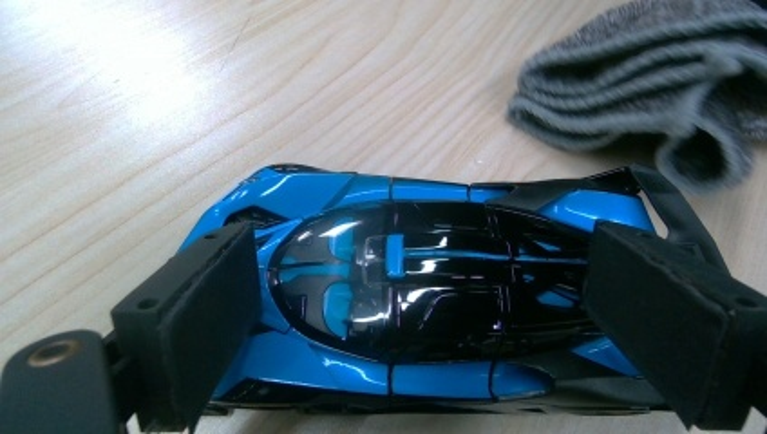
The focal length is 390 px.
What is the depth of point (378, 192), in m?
0.117
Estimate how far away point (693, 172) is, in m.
0.153
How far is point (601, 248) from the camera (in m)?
0.083
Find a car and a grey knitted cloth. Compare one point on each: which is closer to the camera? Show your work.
Car: pixel (424, 319), depth ≈ 9.4 cm
Grey knitted cloth: pixel (653, 78), depth ≈ 13.9 cm
Depths: 9.4 < 13.9
Answer: car
